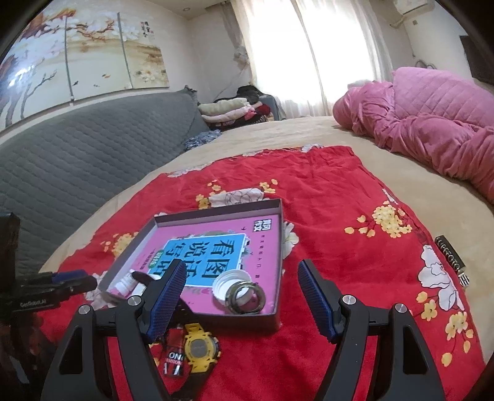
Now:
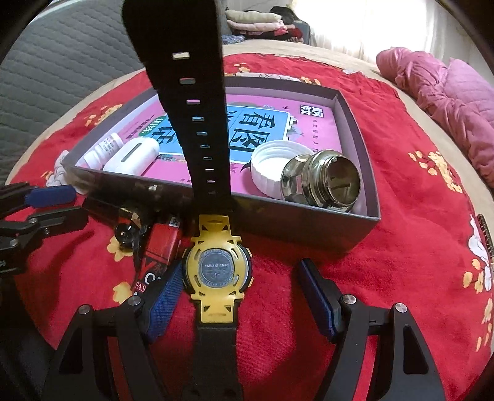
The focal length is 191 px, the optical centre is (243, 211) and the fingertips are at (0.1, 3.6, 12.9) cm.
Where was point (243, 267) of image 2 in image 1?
[212, 346]
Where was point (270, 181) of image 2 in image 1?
[222, 300]
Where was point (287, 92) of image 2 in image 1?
[245, 212]
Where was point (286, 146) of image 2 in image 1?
[233, 274]
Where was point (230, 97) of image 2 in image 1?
[205, 227]
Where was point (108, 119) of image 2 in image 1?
[125, 253]
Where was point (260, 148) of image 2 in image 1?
[217, 279]
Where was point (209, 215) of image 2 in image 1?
[190, 324]
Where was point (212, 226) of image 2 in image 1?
[192, 329]
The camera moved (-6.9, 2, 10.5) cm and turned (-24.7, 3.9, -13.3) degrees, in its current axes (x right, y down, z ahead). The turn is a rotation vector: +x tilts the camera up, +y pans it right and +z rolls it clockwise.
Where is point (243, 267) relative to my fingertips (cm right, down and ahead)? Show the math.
Match in image 1: (212, 346)
Lens distortion: too large to triangulate
Depth ≈ 10.3 cm
Right of the camera = (x − centre x) × depth / focal length = (243 − 243) × 10.3 / 191 = 0.0 cm
Down from the camera = (y − centre y) × depth / focal length = (267 − 211) × 10.3 / 191 = 3.0 cm
Offset = (right, down, depth) − fingertips = (0.0, 3.0, 10.3) − (0.1, 3.6, 12.9) = (-0.1, -0.6, -2.6) cm
Would the fingertips close on that exact spot? maybe
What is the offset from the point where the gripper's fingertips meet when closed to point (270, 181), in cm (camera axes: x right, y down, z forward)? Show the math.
Match in image 1: (222, 300)
Lens distortion: too large to triangulate
Depth ≈ 11.9 cm
Right of the camera = (x − centre x) × depth / focal length = (270 − 243) × 11.9 / 191 = 1.7 cm
Down from the camera = (y − centre y) × depth / focal length = (181 − 211) × 11.9 / 191 = -1.9 cm
Offset = (right, down, depth) − fingertips = (1.7, -1.9, 11.9) − (0.1, 3.6, 12.9) = (1.6, -5.5, -1.0) cm
Would the fingertips close on that exact spot? no
